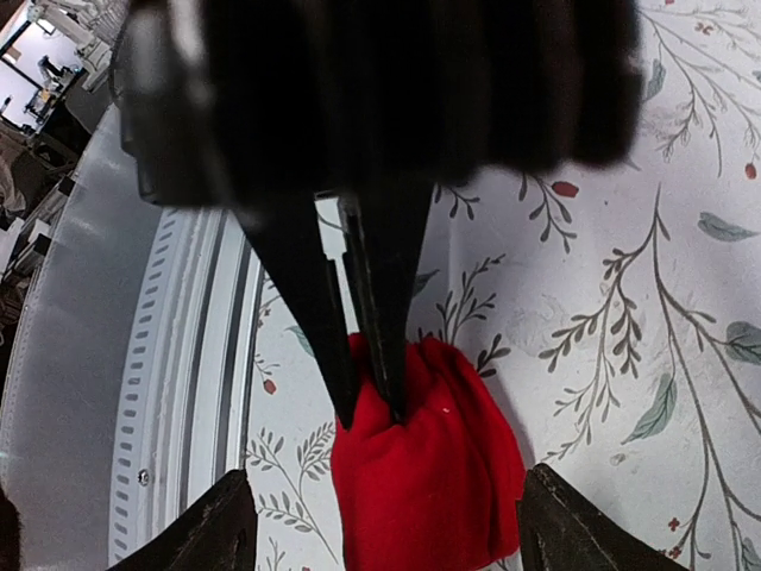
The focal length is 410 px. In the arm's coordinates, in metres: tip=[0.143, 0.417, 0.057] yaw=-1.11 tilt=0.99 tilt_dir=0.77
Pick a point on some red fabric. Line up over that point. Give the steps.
Red fabric: at (429, 487)
Where the gripper would land: (396, 489)
Offset right in the picture ≈ 0.007 m
Offset up in the picture ≈ 0.001 m
Picture right, in the arm's axes = (cos(yaw), sin(yaw)) = (cos(-1.11), sin(-1.11)) = (0.445, -0.896)
Picture up, in the arm's axes = (-sin(yaw), cos(yaw)) = (0.896, 0.445)
Move = offset right · picture right + offset up · picture up = 0.007 · (0.445, -0.896) + 0.001 · (0.896, 0.445) = (0.004, -0.006) m
New position = tip + move = (0.143, 0.417) + (0.004, -0.006) = (0.147, 0.411) m
Length of the move = √(0.004² + (-0.006)²) = 0.007 m
Lined up already (within 0.02 m)? 0.007 < 0.02, so yes
